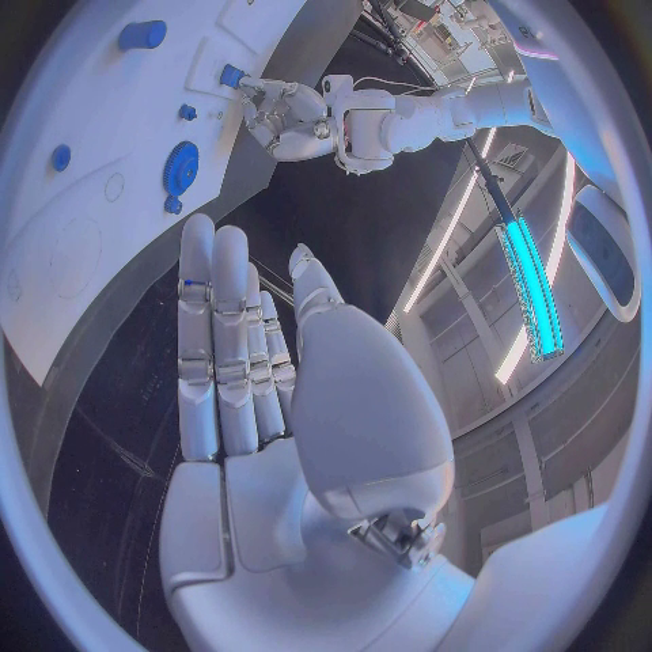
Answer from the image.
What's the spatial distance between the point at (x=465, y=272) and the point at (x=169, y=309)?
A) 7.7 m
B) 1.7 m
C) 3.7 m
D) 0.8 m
C
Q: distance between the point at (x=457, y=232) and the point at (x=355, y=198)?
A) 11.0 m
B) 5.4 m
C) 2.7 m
C
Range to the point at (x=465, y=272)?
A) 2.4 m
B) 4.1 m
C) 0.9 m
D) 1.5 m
A
